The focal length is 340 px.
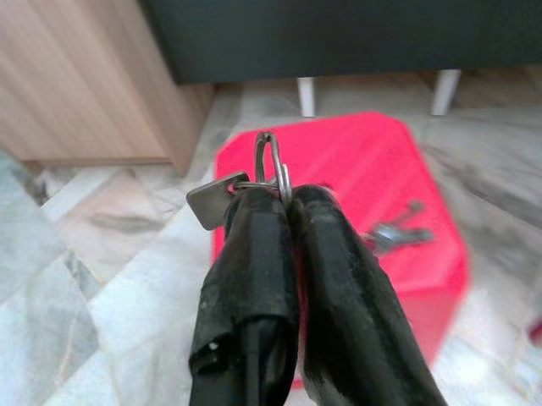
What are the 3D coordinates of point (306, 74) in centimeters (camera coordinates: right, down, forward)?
(9.3, -33.5, 91.0)

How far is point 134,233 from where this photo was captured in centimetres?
97.6

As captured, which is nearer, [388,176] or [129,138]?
[388,176]

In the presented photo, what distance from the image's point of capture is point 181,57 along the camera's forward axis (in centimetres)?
91.3

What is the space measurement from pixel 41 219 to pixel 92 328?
448 mm

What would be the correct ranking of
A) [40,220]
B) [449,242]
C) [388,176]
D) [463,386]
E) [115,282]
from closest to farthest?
[449,242]
[388,176]
[463,386]
[115,282]
[40,220]

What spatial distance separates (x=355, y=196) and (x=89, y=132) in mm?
851

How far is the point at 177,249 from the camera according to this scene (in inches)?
36.24

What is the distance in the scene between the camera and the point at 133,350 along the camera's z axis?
782mm

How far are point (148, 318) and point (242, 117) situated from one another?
2.347ft

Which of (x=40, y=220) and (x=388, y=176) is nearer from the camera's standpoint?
(x=388, y=176)

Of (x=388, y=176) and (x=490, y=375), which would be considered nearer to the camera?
(x=388, y=176)

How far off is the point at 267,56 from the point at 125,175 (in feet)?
1.964

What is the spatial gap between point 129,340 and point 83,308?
170 millimetres

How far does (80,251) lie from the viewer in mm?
967

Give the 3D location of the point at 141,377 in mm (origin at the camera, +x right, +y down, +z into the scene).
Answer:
(-285, 388, 744)

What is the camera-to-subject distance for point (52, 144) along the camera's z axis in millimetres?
1021

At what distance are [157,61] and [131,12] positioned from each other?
0.423ft

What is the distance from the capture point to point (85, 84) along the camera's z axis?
0.817m

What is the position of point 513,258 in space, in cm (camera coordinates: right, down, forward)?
(55.4, 13.3, 77.6)

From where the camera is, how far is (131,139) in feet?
3.143

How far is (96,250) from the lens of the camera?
960mm

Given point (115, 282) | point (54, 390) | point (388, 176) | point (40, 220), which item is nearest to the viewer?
point (388, 176)
